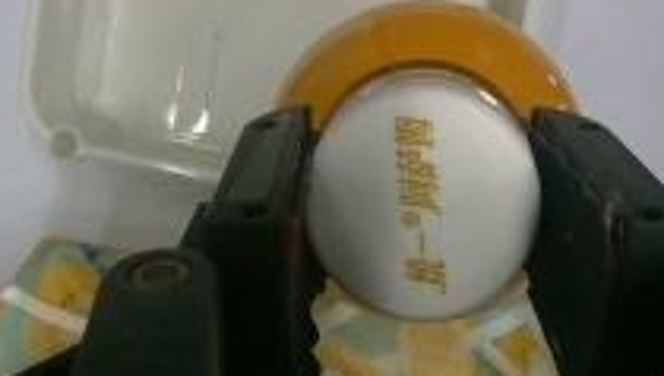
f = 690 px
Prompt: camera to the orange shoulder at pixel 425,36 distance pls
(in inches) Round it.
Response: 4 inches

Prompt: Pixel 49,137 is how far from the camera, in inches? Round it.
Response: 12 inches

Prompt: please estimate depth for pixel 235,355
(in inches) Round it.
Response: 3 inches

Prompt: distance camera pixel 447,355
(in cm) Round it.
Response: 25 centimetres

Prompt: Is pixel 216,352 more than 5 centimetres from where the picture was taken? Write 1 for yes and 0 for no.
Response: 1

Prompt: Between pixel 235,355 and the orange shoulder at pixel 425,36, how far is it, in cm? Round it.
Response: 6 centimetres

